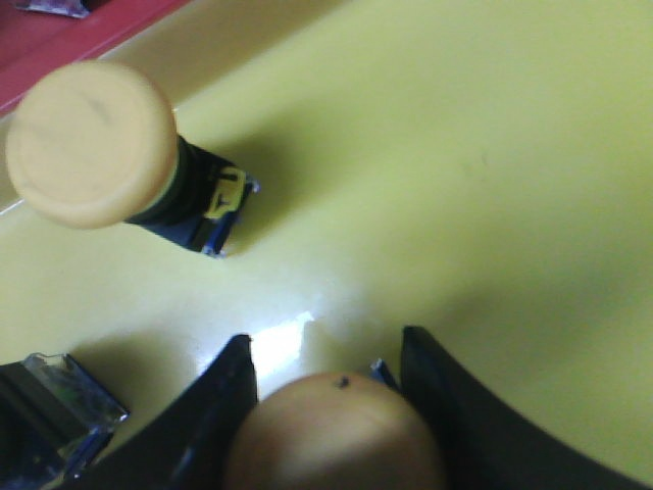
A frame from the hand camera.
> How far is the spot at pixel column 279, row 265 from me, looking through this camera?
18.0 centimeters.
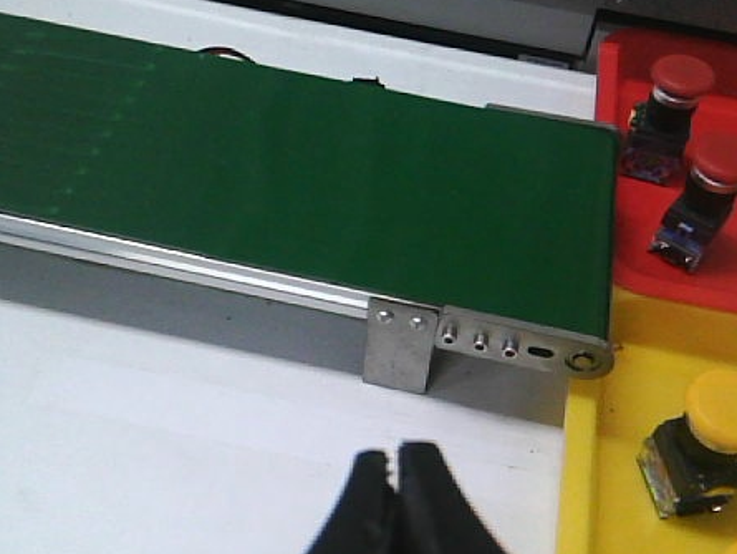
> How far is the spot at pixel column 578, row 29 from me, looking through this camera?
59.3 centimeters.
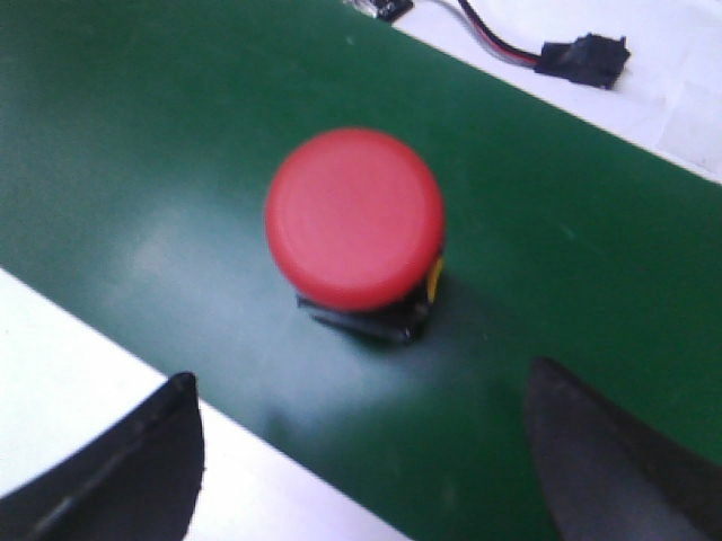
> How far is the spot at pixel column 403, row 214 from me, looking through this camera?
10.2 centimeters.
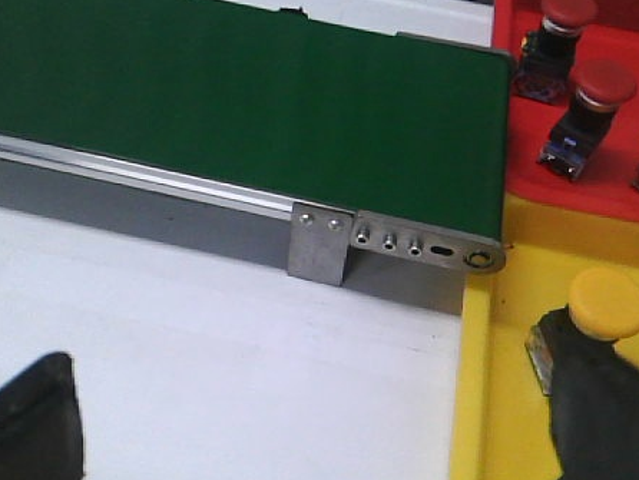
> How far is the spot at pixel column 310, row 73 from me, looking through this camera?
42.5 centimeters.
